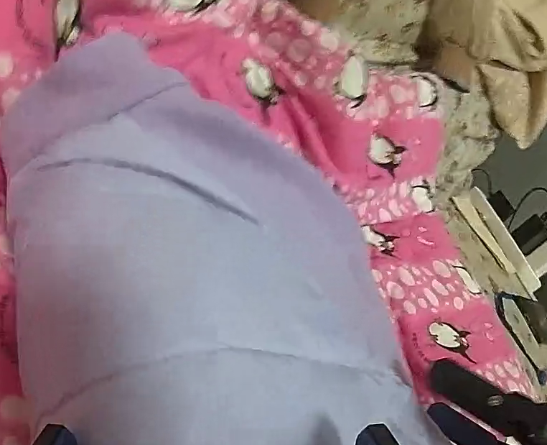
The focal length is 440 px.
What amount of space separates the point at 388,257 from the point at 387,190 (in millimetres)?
77

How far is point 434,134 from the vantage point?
1.763 ft

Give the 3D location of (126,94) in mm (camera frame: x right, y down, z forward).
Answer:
(-83, -78, 244)

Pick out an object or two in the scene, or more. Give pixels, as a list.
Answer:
- folded garment (202, 348)

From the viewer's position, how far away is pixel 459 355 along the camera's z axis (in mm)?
401

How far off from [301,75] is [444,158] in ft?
1.170

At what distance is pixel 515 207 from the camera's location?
0.782 metres

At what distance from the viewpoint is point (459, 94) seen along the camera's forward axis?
61.1 cm

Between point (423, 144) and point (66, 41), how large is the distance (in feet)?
1.357

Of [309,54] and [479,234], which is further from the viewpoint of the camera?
[479,234]

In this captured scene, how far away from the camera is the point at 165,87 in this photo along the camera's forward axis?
0.260 m

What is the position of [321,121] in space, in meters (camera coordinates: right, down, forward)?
(0.046, -0.096, 0.413)

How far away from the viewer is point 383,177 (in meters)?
0.475

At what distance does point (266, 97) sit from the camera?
0.386 meters

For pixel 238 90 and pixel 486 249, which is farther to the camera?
pixel 486 249

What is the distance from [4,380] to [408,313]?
0.376m

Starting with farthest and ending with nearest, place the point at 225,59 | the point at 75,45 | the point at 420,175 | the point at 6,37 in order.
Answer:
the point at 420,175 > the point at 225,59 > the point at 75,45 > the point at 6,37

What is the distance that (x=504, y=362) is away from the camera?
1.345 feet
